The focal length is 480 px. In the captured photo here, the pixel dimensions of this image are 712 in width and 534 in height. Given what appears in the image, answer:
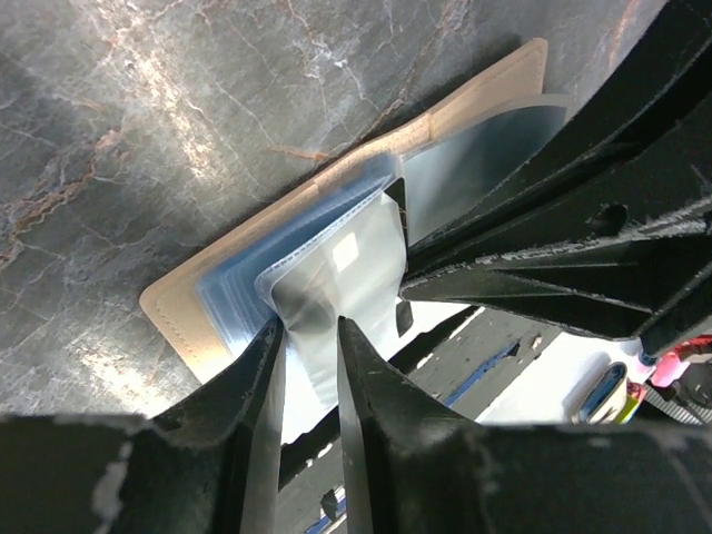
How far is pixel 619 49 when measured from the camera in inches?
8.65

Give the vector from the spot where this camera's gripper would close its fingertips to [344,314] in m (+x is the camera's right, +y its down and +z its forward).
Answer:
(0.010, -0.003, 0.012)

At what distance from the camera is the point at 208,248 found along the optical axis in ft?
0.422

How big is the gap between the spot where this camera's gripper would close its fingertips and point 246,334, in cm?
2.1

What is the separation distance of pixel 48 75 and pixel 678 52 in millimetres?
132

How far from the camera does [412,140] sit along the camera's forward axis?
0.159 m

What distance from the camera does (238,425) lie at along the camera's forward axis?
0.069 m

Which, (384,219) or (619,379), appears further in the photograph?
(619,379)

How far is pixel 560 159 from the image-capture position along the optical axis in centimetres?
13.9

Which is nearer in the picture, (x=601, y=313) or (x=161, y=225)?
(x=161, y=225)

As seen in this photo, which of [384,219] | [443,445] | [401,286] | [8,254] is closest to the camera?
[443,445]

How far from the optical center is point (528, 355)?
1.106ft

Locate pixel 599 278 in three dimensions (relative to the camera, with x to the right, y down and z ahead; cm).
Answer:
(7.4, 0.4, 15.4)

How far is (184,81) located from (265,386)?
68mm

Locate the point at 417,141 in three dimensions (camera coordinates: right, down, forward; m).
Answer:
(0.020, -0.041, 0.161)

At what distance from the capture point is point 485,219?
15.5 cm

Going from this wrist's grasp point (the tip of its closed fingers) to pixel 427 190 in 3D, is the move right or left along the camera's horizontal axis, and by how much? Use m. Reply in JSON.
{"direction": "right", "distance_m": 0.039}

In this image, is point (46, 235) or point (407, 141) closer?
point (46, 235)

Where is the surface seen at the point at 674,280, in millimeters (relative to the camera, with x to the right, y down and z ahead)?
(86, 4, 136)

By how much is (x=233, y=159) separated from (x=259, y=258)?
0.100ft

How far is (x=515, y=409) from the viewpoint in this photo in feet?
1.299

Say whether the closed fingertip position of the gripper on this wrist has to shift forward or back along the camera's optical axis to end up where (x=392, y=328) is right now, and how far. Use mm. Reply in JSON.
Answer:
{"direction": "forward", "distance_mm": 46}

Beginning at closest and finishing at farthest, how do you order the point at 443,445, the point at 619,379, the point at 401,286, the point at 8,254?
the point at 443,445 → the point at 8,254 → the point at 401,286 → the point at 619,379

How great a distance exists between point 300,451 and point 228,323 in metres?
0.107

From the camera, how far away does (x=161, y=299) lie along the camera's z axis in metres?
0.127

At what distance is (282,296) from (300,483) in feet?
0.434

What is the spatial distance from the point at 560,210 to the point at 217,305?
0.100 m
